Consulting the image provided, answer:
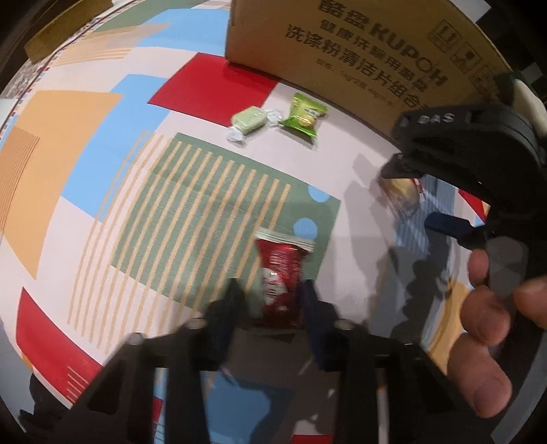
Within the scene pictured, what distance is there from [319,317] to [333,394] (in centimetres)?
10.4

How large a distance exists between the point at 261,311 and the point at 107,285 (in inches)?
4.28

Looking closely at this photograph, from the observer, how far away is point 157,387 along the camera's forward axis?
102mm

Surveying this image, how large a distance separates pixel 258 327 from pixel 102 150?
0.182 metres

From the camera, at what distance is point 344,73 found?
0.124 m

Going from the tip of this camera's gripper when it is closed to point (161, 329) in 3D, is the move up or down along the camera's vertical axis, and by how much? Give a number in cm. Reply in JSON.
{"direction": "down", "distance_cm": 2.8}

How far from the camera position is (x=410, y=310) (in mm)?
148

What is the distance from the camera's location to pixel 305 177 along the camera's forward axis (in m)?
0.147

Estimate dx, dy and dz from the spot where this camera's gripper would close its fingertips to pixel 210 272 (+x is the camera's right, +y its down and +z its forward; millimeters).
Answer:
(-37, -10, -6)

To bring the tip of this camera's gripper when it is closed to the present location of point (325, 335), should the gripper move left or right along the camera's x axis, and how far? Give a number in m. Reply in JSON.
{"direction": "right", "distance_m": 0.021}

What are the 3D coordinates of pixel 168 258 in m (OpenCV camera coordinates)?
(-0.065, 0.017, 0.121)

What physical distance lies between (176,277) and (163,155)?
8.6 cm

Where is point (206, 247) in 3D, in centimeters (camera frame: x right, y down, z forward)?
(-4.0, 1.0, 12.7)

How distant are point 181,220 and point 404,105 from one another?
19.3cm

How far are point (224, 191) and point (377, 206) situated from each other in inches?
4.72

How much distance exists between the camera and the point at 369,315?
0.140 m

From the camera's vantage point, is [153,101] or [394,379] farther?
[153,101]

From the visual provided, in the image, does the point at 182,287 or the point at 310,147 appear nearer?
the point at 182,287

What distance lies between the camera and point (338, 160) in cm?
15.6

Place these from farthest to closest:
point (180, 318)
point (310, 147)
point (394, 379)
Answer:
1. point (310, 147)
2. point (180, 318)
3. point (394, 379)

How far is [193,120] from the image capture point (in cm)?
13.8

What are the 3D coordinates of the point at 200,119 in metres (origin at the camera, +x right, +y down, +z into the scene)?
(-0.054, -0.088, 0.140)

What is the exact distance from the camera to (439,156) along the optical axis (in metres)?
0.076

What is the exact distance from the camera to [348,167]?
15.6cm

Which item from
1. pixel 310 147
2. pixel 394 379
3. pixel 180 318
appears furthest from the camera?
pixel 310 147

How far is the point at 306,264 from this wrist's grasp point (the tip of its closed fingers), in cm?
2.8

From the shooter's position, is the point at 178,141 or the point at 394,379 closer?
the point at 394,379
